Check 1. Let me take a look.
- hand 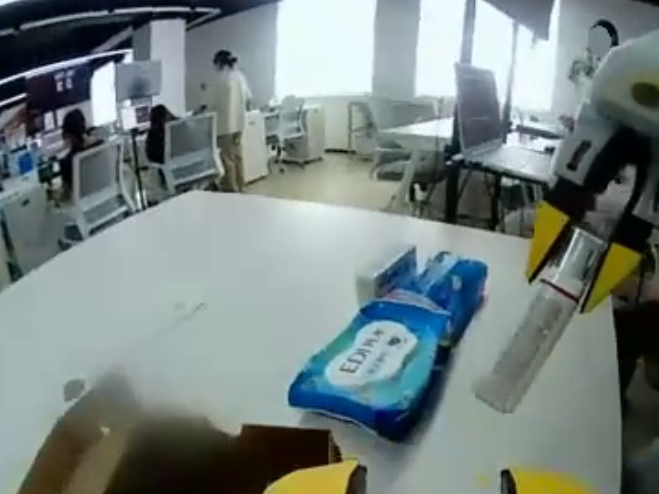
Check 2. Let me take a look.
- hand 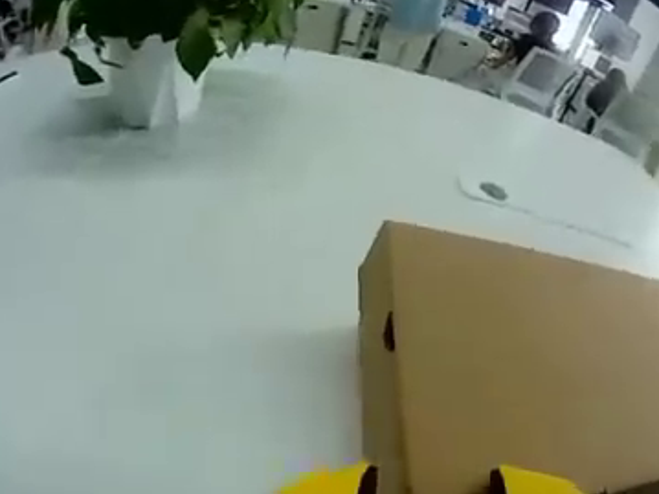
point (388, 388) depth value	137 mm.
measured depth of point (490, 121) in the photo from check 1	1021 mm.
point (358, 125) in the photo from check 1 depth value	4410 mm.
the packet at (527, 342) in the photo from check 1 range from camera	192 mm.
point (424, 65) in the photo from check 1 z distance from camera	3961 mm.
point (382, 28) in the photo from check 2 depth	2409 mm.
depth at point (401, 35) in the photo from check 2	2349 mm.
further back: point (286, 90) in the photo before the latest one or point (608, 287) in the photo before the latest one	Point (286, 90) in the photo before the latest one.
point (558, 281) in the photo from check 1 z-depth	191 mm.
